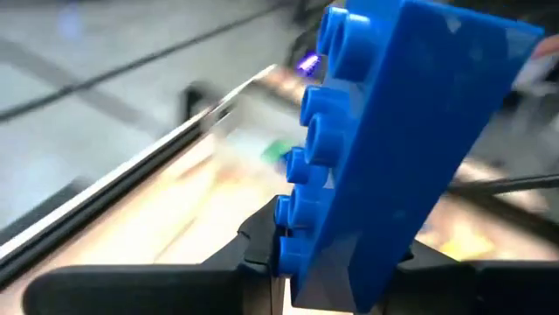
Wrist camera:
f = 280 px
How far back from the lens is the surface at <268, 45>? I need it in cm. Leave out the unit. 307.1
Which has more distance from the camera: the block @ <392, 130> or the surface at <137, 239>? surface at <137, 239>
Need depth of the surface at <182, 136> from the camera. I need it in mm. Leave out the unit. 496
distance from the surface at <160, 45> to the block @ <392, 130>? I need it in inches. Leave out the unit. 115.5
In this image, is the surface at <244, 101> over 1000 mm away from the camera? no
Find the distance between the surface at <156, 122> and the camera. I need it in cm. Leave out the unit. 181.1
